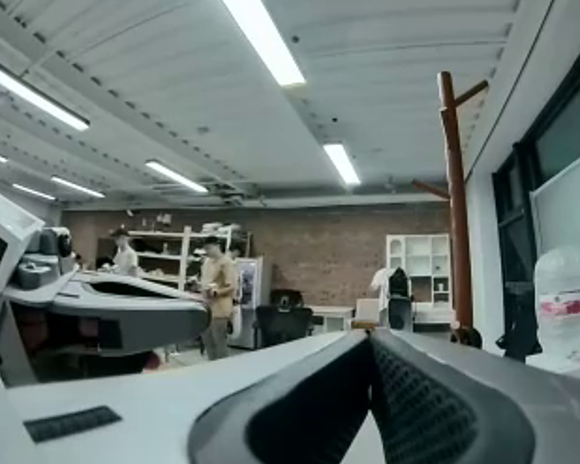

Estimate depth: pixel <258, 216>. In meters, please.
5.48 m
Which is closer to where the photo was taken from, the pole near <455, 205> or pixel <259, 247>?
the pole near <455, 205>
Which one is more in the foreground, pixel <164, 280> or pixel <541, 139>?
pixel <541, 139>
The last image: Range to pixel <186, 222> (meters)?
6.04 m
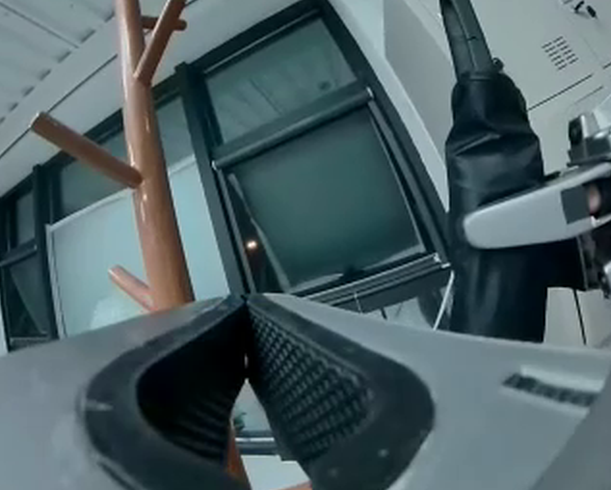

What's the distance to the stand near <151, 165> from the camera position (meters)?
0.21 m
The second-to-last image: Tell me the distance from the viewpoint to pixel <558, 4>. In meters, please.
0.77 m
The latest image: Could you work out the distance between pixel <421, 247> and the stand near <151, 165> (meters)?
1.43 m
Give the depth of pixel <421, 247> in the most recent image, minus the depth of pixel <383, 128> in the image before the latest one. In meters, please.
-1.50 m
